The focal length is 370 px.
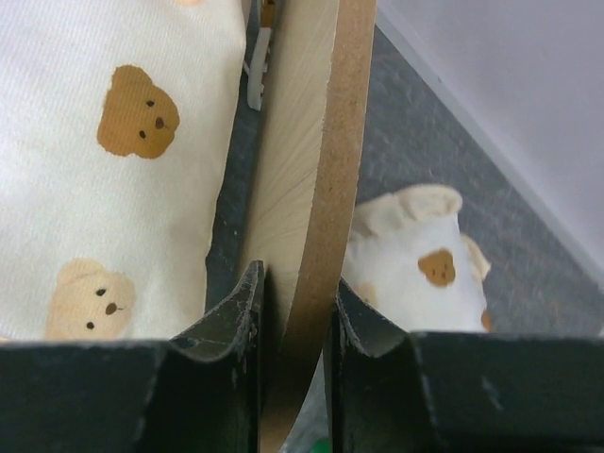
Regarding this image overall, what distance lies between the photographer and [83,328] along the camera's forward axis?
17.4 cm

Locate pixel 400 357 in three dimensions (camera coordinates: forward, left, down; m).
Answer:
(0.041, -0.011, 0.014)

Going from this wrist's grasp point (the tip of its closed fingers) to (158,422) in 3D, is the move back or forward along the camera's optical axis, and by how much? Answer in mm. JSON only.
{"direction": "back", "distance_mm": 111}

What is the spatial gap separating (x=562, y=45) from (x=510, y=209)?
0.181 m

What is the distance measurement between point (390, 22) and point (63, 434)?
505 millimetres

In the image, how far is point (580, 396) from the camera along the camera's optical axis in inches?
1.23

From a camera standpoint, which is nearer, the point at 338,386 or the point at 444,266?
the point at 338,386

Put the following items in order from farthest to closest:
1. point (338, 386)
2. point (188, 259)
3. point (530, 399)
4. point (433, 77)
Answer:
point (433, 77) → point (188, 259) → point (338, 386) → point (530, 399)

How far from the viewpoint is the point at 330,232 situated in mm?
106

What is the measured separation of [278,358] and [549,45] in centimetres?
41.1

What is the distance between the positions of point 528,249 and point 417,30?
29.8cm

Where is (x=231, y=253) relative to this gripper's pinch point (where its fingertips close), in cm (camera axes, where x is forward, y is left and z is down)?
(19.7, 6.2, 0.6)

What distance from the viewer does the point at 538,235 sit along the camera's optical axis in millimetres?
455

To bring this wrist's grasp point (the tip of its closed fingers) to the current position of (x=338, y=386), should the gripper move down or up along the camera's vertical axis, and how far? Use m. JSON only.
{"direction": "down", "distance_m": 0.023}

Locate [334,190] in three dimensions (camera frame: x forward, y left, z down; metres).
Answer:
(0.106, -0.010, -0.011)

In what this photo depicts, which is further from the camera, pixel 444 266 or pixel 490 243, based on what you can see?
pixel 490 243

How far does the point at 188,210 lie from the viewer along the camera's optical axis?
0.201 meters

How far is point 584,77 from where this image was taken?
13.92 inches

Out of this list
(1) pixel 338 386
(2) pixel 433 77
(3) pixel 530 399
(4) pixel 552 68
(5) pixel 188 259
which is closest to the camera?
(3) pixel 530 399

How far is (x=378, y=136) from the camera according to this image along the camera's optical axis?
1.345 ft

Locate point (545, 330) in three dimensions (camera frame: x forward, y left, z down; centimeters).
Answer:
(43.9, -29.6, 12.5)

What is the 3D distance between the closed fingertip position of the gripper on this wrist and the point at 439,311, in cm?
22.7

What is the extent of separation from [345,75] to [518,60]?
1.240 feet

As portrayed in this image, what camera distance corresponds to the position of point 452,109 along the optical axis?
17.60 inches

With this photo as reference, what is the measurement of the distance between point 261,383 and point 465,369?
94mm

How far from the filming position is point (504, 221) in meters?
0.442

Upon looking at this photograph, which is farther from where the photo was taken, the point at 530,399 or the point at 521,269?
the point at 521,269
